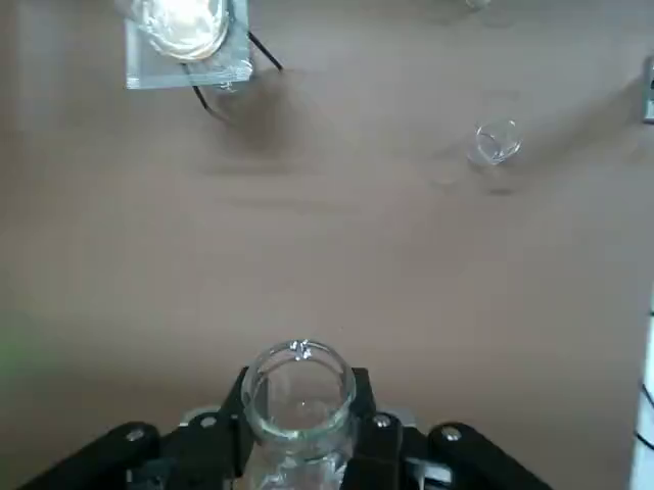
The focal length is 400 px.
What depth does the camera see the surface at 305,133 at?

Its depth is about 519 millimetres.

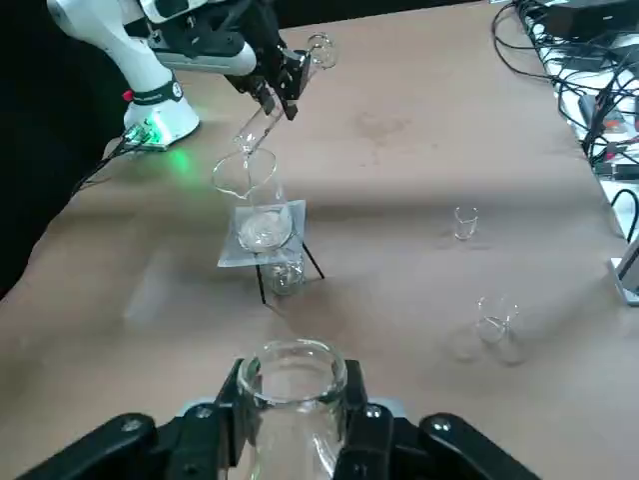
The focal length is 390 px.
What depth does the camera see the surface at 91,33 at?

Its depth is about 810 millimetres.

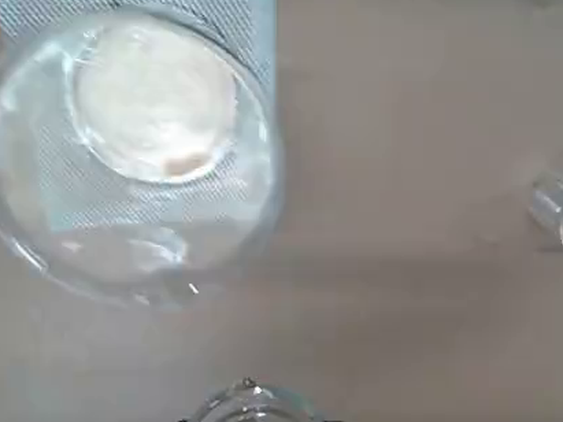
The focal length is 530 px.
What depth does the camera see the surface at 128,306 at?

Its depth is about 464 millimetres.

